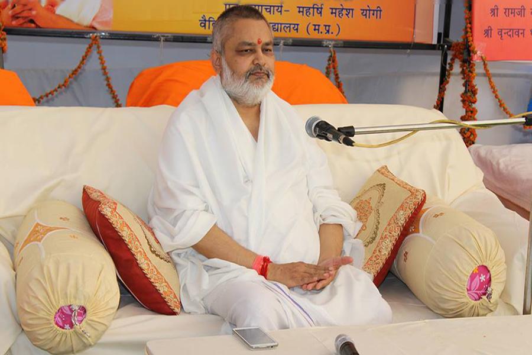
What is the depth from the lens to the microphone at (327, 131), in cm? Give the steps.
Opposite edges: (306, 121), (354, 146)
Physical span across the line of sight ≈ 12.6 cm
Span in the image = √((354 - 306)² + (146 - 121)²) = 54 px
Focal length ≈ 1230 px
Distance = focal length × physical span / span in the image = 1230 × 12.6 / 54 = 287.0 cm
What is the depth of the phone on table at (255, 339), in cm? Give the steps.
Opposite edges: (232, 329), (277, 345)
Physical span across the line of sight ≈ 10.8 cm
Span in the image = √((277 - 232)² + (345 - 329)²) = 48 px
Distance = focal length × physical span / span in the image = 1230 × 10.8 / 48 = 276.8 cm
